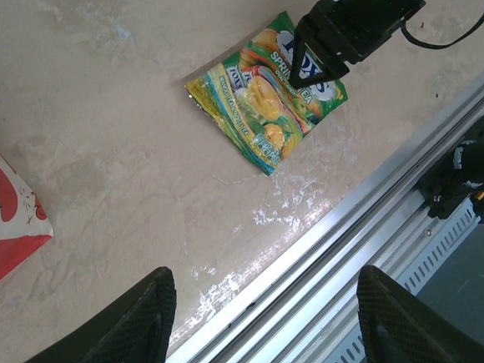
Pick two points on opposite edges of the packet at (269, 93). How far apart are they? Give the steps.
Physical size ≈ 12.2 cm
Endpoints: (236, 52), (303, 136)
Apparent size = √((303 − 236)² + (136 − 52)²) = 107 px
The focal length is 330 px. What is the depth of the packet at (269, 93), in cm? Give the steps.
Distance from the camera = focal length × physical size ÷ apparent size = 330 × 12.2 ÷ 107 = 37.6 cm
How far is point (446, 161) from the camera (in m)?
0.487
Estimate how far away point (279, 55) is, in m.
0.378
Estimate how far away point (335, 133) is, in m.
0.427
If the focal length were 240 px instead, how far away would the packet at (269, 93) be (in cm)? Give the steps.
Distance from the camera = focal length × physical size ÷ apparent size = 240 × 12.2 ÷ 107 = 27.4 cm
